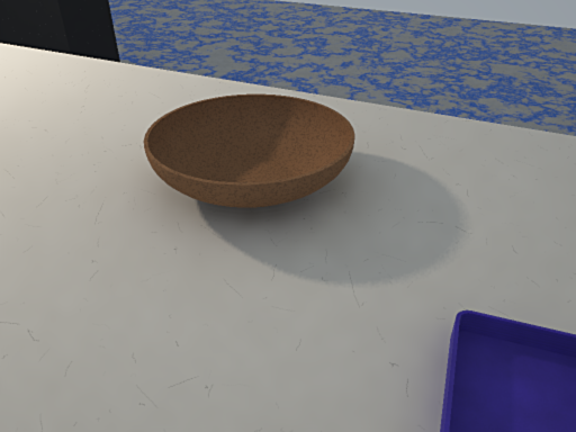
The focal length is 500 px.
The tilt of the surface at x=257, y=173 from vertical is 90°.
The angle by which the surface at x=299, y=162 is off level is 23°.
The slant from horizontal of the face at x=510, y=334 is 90°.
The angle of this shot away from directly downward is 56°.
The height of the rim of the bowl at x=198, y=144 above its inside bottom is 0.055 m.
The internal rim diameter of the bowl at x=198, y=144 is 0.204 m.
